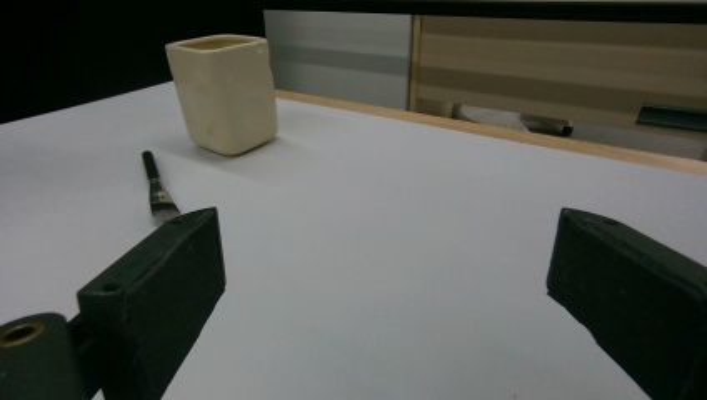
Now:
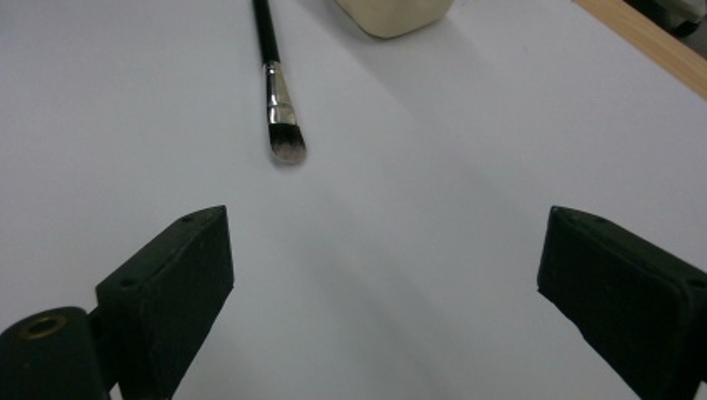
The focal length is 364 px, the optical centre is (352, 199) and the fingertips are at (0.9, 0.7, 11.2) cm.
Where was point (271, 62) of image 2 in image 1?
[153, 178]
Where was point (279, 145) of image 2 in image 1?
[157, 212]
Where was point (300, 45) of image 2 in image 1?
[177, 171]
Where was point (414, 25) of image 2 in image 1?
[254, 142]
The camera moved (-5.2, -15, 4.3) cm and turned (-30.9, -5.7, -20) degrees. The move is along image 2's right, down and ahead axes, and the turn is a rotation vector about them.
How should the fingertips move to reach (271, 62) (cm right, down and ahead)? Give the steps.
Same point in image 1: (153, 178)
Lens distortion: small
Corrected for the turn = (153, 178) rotated by (30.9, 5.7, 20) degrees = (215, -120)
Disparity in y = -120 - 62 = -182 px
Pixels from centre = -120 - 199 = -319 px
Depth = (focal length * move down - pixels from centre * move ahead) / disparity = (364 * (-15) - (-319) * 4.3) / (-182) = (-5460 - (-1371.7)) / (-182) = -4088.3 / (-182) = 22.5 cm
Right of the camera = (x - centre x) * depth / focal length = (271 - 352) * 22.5 / 364 = -5.0 cm
Down from the camera = (y - centre y) * depth / focal length = (62 - 199) * 22.5 / 364 = -8.5 cm
Offset = (right, down, depth) - fingertips = (-5.0, -8.5, 22.5) - (0.9, 0.7, 11.2) = (-5.9, -9.2, 11.3) cm
Between the fingers? no
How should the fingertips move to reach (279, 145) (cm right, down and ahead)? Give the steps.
Same point in image 1: (157, 212)
Lens distortion: small
Corrected for the turn = (157, 212) rotated by (30.9, 5.7, 20) degrees = (215, -69)
Disparity in y = -69 - 145 = -214 px
Pixels from centre = -69 - 199 = -268 px
Depth = (focal length * move down - pixels from centre * move ahead) / disparity = (364 * (-15) - (-268) * 4.3) / (-214) = (-5460 - (-1152.4)) / (-214) = -4307.6 / (-214) = 20.1 cm
Right of the camera = (x - centre x) * depth / focal length = (279 - 352) * 20.1 / 364 = -4.0 cm
Down from the camera = (y - centre y) * depth / focal length = (145 - 199) * 20.1 / 364 = -3.0 cm
Offset = (right, down, depth) - fingertips = (-4.0, -3.0, 20.1) - (0.9, 0.7, 11.2) = (-4.9, -3.7, 8.9) cm
Between the fingers? no
